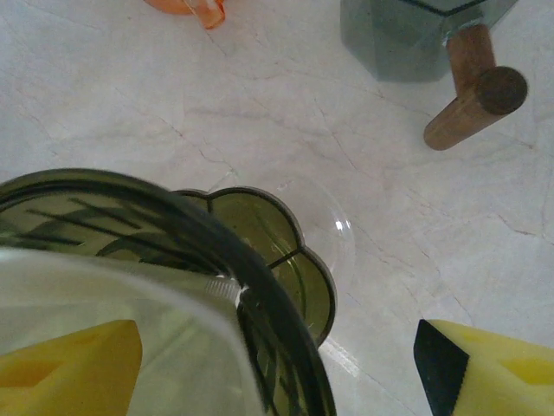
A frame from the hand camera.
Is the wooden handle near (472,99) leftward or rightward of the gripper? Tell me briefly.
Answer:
Should be right.
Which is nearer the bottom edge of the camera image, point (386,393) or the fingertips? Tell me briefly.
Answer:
Point (386,393) is closer to the bottom edge than the fingertips.
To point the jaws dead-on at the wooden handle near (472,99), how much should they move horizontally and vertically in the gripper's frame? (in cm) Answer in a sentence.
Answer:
You'd move 7.8 centimeters to the right and 5.2 centimeters up.
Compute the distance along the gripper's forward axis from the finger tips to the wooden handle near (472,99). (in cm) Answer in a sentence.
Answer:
I'd say 7.4 centimeters.
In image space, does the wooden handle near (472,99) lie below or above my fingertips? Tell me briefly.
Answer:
The wooden handle near (472,99) appears above the fingertips in the frame.
